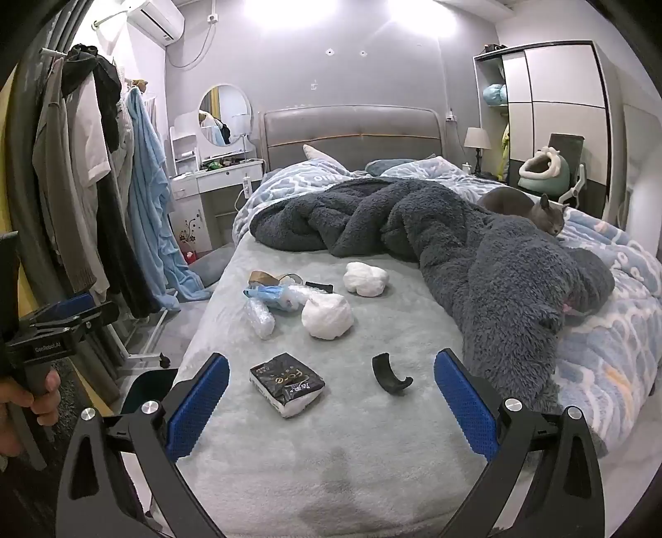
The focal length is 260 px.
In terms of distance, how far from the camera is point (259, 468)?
0.552ft

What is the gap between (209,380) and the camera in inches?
3.53

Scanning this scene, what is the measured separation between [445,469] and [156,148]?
4.476 feet

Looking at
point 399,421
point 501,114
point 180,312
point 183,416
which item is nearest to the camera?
point 183,416

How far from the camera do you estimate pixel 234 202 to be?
6.084 feet

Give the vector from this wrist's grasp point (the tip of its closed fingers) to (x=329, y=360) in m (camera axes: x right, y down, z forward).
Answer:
(-0.003, 0.060, 0.161)

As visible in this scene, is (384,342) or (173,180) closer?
(384,342)

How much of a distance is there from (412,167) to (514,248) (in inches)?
64.14

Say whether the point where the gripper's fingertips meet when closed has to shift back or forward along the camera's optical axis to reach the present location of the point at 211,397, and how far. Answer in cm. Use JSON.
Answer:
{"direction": "back", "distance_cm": 4.1}

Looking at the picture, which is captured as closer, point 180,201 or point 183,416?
point 183,416

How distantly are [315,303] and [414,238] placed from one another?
0.220 metres

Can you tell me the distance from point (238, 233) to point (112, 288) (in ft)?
1.795

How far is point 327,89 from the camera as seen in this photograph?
1.648 m

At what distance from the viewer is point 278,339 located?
0.333 metres

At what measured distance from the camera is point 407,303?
1.248ft

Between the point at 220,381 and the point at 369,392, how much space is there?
7.19 inches

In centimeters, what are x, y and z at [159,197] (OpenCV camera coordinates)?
(-86.6, -41.2, 102.6)

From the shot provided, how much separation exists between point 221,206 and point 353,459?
2.044 metres

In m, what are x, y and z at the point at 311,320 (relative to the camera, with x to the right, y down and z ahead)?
(-0.024, 0.052, 0.317)

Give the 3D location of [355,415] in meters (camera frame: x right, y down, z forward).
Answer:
(0.023, 0.131, 0.218)

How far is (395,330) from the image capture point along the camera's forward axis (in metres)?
0.328

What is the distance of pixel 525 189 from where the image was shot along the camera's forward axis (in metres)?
1.303

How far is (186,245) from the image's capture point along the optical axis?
1698 millimetres

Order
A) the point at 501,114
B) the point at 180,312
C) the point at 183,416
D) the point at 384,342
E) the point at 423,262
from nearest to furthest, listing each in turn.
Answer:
the point at 183,416
the point at 384,342
the point at 423,262
the point at 180,312
the point at 501,114

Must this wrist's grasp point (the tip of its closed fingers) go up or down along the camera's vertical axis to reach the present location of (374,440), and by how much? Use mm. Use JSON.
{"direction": "down", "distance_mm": 107}

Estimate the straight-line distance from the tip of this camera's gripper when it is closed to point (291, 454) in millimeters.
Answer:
134

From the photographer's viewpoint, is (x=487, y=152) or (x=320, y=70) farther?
(x=487, y=152)
